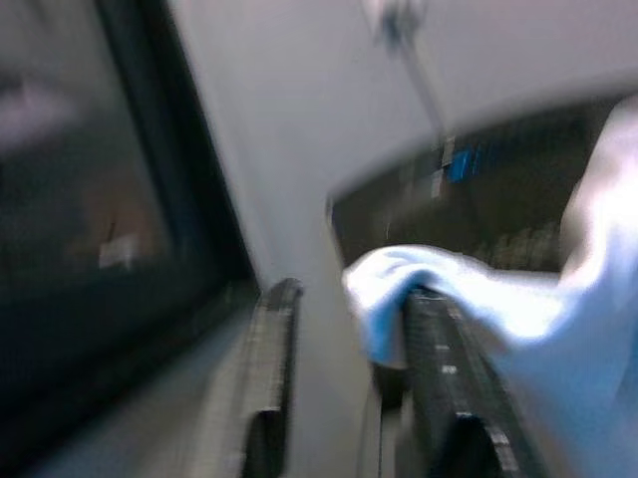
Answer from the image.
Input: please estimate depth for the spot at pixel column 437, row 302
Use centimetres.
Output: 9.0 centimetres
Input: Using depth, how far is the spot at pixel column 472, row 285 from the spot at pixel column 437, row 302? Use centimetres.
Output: 1.6 centimetres
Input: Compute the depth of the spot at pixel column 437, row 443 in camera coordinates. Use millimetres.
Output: 69 millimetres
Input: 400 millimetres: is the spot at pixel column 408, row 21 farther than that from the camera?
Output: yep
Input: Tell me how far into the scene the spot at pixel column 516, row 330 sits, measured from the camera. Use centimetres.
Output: 9.6 centimetres
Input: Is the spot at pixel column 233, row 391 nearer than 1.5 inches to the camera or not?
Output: nope
